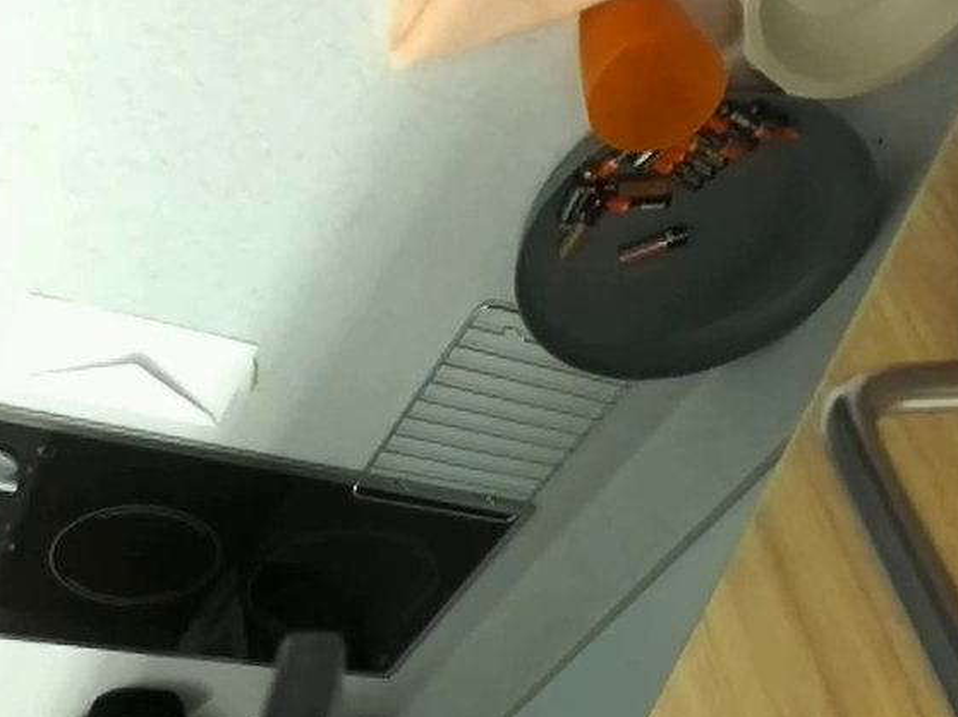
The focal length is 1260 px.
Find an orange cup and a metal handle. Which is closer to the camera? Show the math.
Orange cup: pixel (649, 59), depth ≈ 70.2 cm
Metal handle: pixel (953, 654), depth ≈ 16.1 cm
Comparison: 16.1 < 70.2
Answer: metal handle
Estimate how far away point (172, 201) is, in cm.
80.6
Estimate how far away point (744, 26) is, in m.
0.76
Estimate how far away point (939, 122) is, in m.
0.86
